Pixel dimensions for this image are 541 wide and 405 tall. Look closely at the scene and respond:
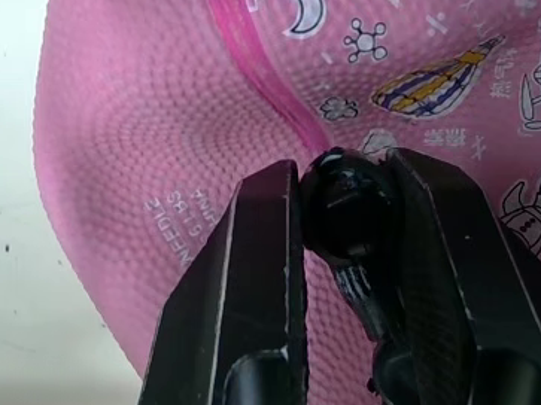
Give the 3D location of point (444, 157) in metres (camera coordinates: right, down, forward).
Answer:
(0.032, -0.009, 0.107)

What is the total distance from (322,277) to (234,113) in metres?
0.036

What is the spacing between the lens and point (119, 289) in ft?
0.374

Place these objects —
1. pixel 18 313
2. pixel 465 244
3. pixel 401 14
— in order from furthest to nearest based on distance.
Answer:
1. pixel 18 313
2. pixel 401 14
3. pixel 465 244

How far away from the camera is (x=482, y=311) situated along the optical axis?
0.209 feet

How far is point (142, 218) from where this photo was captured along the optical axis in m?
0.111

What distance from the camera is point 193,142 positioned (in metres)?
0.108

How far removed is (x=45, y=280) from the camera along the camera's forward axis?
17.1cm

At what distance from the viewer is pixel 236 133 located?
4.30 inches

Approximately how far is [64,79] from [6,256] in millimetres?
87

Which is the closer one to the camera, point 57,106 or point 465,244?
point 465,244

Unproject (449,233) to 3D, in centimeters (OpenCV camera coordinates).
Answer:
(2.2, 0.4, 7.3)

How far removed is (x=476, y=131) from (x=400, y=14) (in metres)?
0.027

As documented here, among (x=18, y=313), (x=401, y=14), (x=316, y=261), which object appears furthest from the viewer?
(x=18, y=313)

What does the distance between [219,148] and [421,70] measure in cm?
3.9

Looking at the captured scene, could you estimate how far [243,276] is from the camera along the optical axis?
0.070 meters

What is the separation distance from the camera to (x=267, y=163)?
11.4 cm

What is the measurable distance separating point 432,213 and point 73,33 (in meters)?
0.064

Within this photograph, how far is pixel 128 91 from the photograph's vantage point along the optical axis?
9.9cm

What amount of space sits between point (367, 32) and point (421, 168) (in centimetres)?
2.4

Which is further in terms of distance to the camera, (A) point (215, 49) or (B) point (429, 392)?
(A) point (215, 49)

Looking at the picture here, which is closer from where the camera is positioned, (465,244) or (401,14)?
(465,244)

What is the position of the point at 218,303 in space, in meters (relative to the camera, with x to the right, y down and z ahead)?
(-0.006, 0.011, 0.067)
